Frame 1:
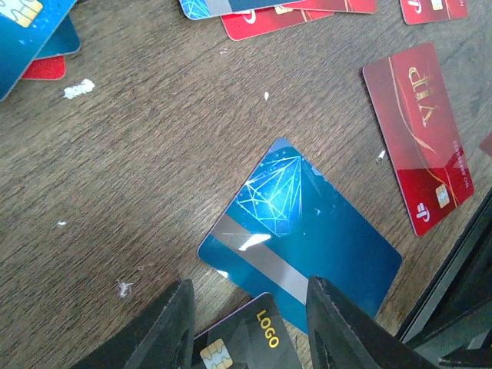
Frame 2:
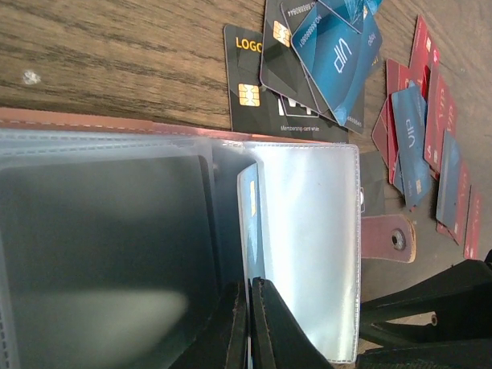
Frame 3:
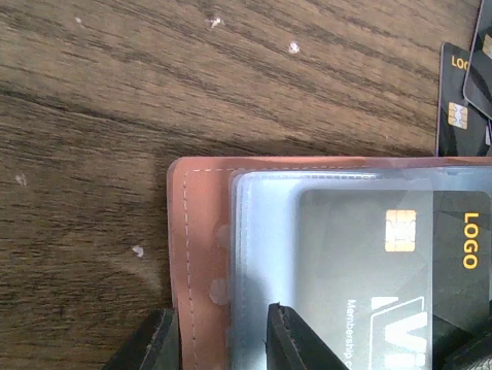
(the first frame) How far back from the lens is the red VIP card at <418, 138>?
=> I'd say 5.8 inches.
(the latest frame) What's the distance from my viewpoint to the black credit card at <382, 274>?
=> The black credit card at <382, 274> sits about 4.4 inches away.
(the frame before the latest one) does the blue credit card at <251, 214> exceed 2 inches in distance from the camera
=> Yes.
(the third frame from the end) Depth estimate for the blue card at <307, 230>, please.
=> About 4.7 inches from the camera.
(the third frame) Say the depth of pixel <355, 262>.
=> About 4.3 inches from the camera.
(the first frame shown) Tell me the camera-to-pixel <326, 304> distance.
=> About 2.9 inches from the camera.
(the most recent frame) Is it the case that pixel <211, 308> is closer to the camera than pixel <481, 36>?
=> Yes.
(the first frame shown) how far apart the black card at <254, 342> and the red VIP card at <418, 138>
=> Around 4.8 inches, point to point.
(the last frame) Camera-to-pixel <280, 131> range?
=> About 4.6 inches.
